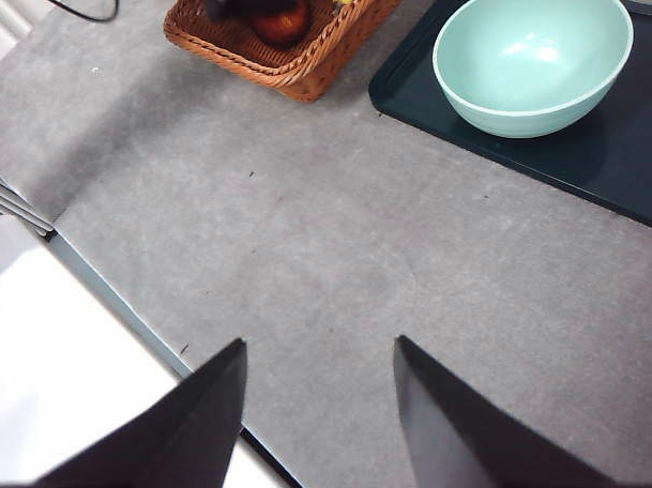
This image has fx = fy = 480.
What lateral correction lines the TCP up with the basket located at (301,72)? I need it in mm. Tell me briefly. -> 13 mm to the left, more or less.
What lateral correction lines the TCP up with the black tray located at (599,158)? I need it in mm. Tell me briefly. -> 187 mm to the right, more or less.
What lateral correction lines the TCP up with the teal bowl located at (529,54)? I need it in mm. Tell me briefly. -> 160 mm to the right, more or less.
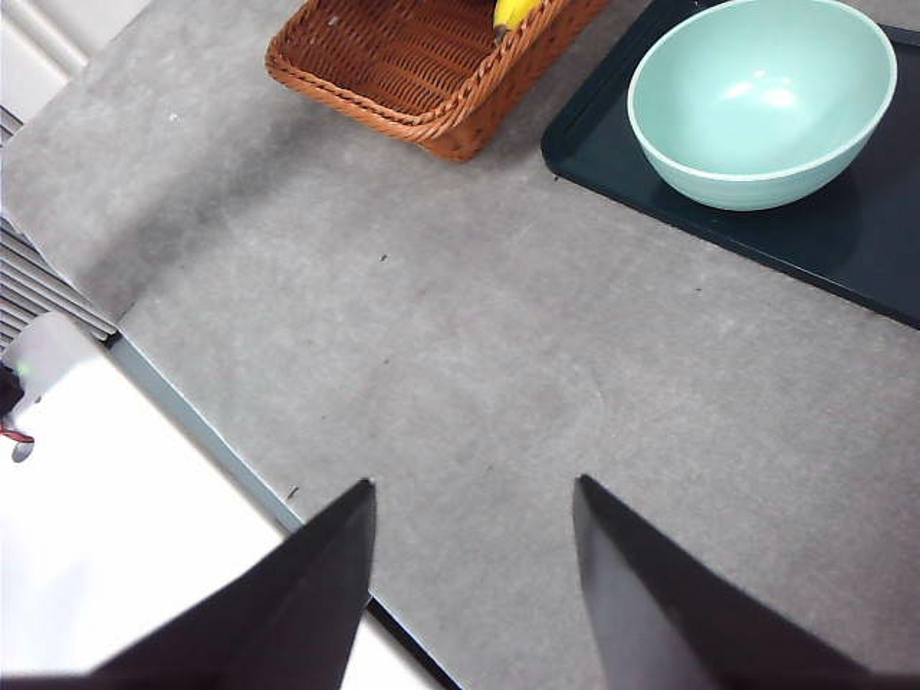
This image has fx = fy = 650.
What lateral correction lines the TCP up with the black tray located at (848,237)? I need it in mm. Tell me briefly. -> 187 mm to the right, more or less.
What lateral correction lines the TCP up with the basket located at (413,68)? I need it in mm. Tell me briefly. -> 43 mm to the left, more or less.
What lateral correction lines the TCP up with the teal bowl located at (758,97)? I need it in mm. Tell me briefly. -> 162 mm to the right, more or less.
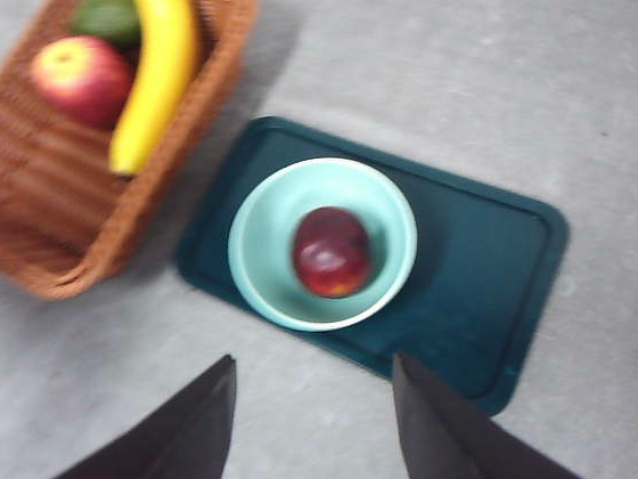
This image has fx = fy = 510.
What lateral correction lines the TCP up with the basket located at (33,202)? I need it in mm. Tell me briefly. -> 241 mm to the left, more or less.
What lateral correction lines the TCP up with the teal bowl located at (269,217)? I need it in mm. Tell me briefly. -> 32 mm to the left, more or less.
